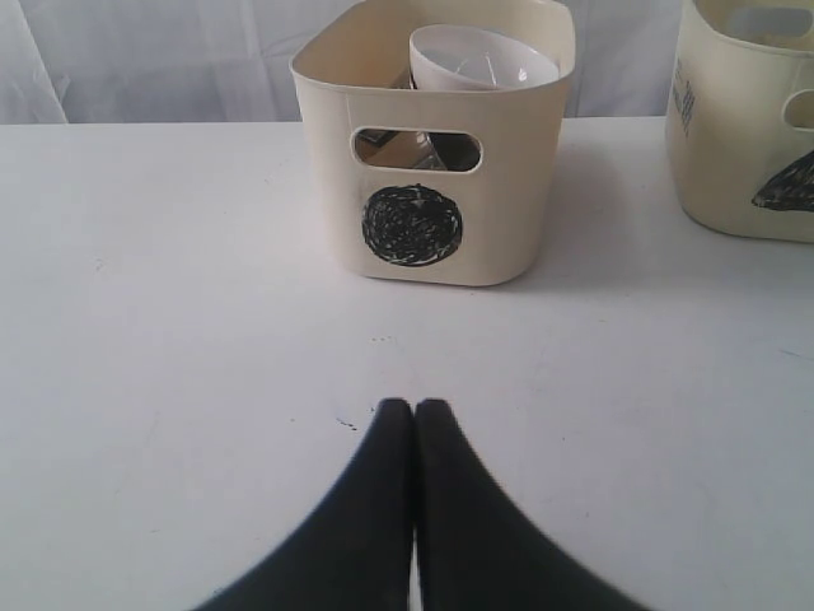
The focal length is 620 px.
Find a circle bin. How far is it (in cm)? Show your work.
Position in the image: (467, 228)
Endpoints: (308, 143), (556, 143)
Span in pixels = 556 − 308 = 248 px
Real span ≈ 15.4 cm
Distance = focal length × real span ÷ span in pixels = 620 × 15.4 ÷ 248 = 38.5 cm
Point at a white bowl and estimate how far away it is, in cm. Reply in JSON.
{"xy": [453, 57], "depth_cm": 48.0}
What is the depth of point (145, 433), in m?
0.335
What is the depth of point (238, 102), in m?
0.756
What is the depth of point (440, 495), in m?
0.083
